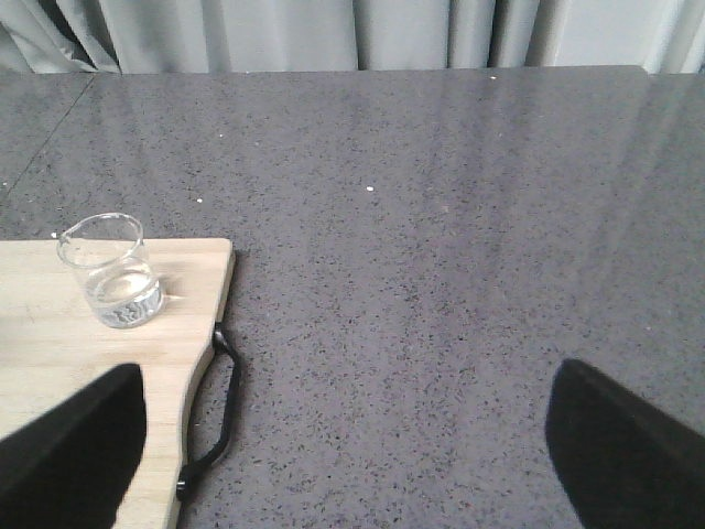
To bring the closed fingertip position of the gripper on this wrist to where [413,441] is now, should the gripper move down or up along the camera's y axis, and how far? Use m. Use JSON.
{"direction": "down", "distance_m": 0.077}

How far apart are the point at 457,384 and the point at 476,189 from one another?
0.698 ft

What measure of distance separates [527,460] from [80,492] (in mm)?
271

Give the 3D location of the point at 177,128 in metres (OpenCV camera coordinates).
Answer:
(-0.188, -0.131, 0.570)

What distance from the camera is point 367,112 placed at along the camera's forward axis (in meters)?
0.596

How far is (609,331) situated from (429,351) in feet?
0.416

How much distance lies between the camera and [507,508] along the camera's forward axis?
28.7cm

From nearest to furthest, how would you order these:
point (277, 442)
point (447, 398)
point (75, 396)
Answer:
point (75, 396) → point (277, 442) → point (447, 398)

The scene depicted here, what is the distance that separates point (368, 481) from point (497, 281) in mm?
182

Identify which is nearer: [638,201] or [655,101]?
[638,201]

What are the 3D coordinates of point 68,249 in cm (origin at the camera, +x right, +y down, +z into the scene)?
(-17.3, -0.2, 32.5)

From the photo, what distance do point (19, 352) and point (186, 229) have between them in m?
0.154

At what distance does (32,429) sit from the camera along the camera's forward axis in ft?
0.280

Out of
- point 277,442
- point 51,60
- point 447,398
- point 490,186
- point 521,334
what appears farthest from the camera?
point 51,60

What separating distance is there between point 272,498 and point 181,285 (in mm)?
161

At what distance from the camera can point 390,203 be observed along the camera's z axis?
1.573 feet

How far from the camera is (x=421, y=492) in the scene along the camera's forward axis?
29.3 cm

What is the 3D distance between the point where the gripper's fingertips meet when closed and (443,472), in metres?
0.210

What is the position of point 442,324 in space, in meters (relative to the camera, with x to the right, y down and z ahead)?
(0.060, 0.050, 0.378)

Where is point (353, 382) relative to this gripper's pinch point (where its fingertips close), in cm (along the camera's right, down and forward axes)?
(-0.3, 5.1, 22.6)

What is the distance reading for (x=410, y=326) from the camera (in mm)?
376

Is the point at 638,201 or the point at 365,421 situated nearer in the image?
the point at 365,421

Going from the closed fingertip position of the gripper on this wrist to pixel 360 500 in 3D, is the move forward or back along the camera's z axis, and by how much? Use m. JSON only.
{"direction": "forward", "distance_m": 0.173}

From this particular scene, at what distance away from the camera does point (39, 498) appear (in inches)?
3.06

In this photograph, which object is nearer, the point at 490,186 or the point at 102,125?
the point at 490,186

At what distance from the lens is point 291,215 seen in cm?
46.6

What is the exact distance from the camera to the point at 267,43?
660mm
